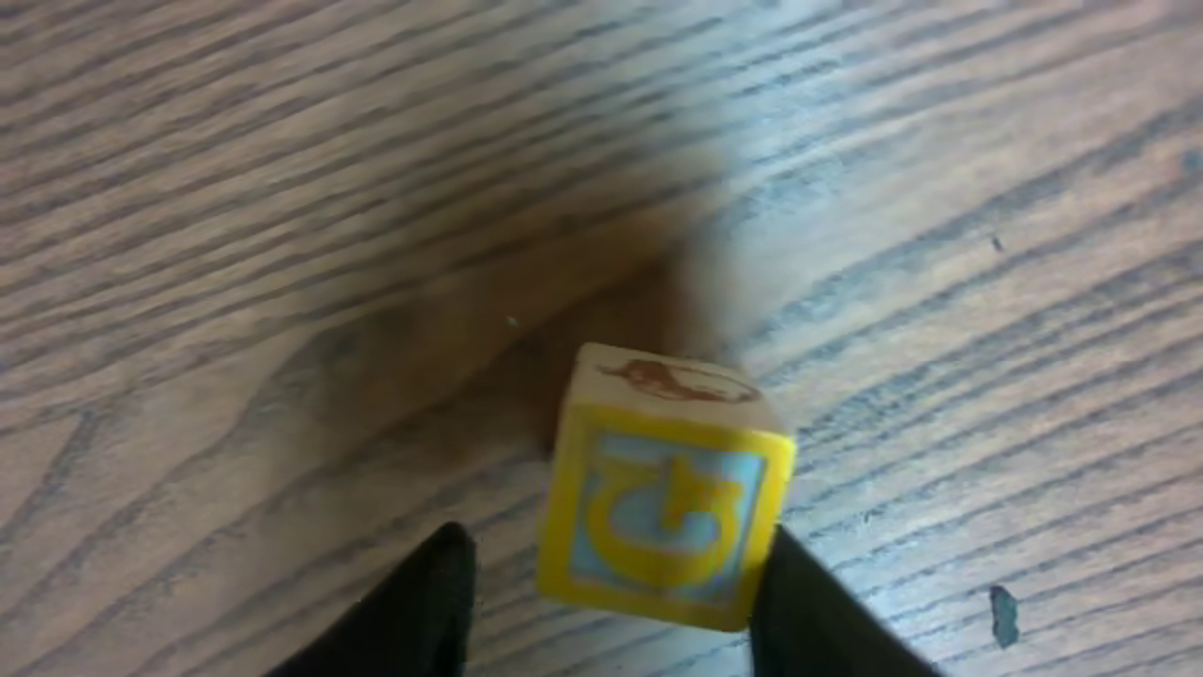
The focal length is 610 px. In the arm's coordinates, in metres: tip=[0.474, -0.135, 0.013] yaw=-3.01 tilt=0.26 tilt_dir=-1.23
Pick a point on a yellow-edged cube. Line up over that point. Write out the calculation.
Yellow-edged cube: at (670, 499)
Going straight down, the gripper lands at: (598, 556)
Offset right in the picture ≈ 0.010 m
Offset up in the picture ≈ 0.017 m
Picture right, in the arm's axes = (cos(yaw), sin(yaw)) = (cos(-3.01), sin(-3.01)) = (-0.991, -0.131)
Picture up, in the arm's axes = (-sin(yaw), cos(yaw)) = (0.131, -0.991)
Move = offset right × picture right + offset up × picture up = 0.010 × (-0.991, -0.131) + 0.017 × (0.131, -0.991) = (-0.008, -0.018) m
New position = tip + move = (0.474, -0.135) + (-0.008, -0.018) = (0.466, -0.153) m
Length of the move = √((-0.008)² + (-0.018)²) = 0.01970 m
Already lined up (within 0.02 m)? 0.01970 < 0.02, so yes
